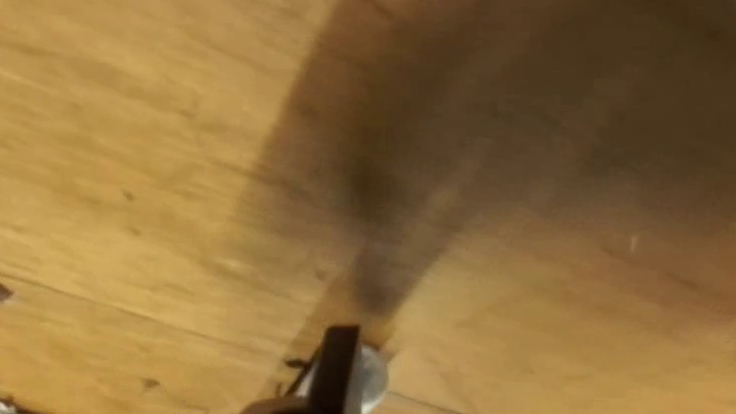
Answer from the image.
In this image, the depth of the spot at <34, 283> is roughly 181 mm.
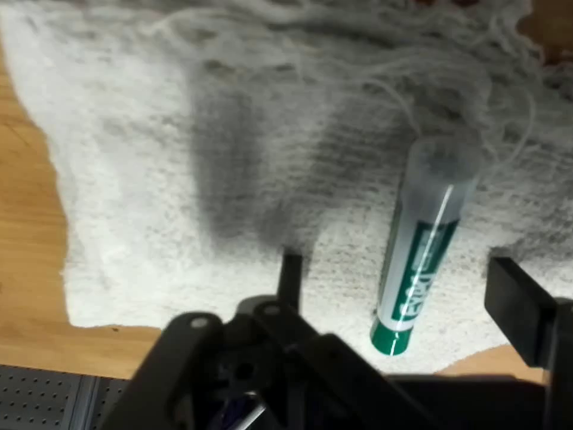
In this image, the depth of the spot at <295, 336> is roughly 105 mm.
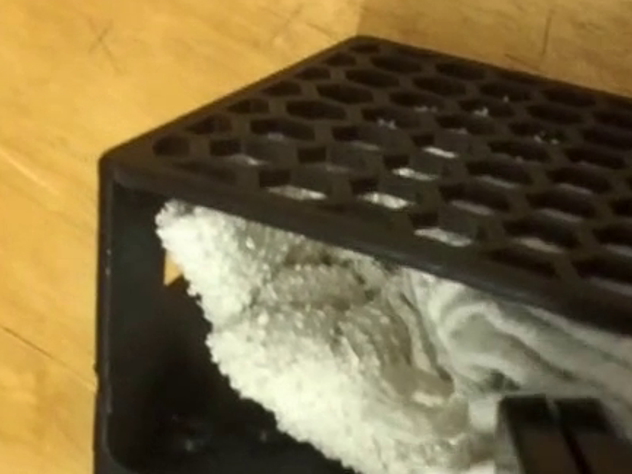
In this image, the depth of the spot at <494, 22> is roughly 303 mm.
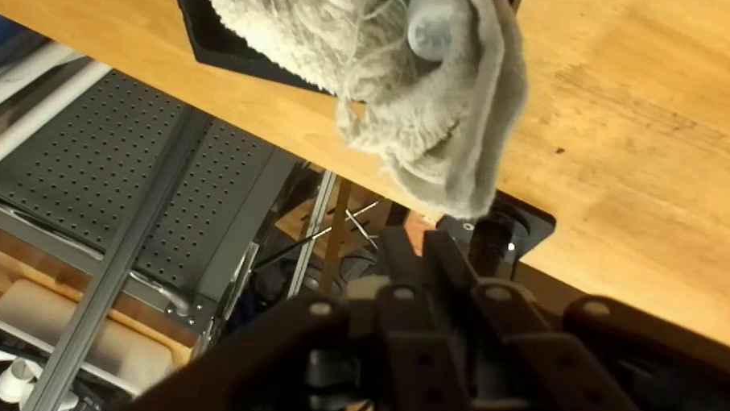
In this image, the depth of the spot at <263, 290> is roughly 3304 mm.
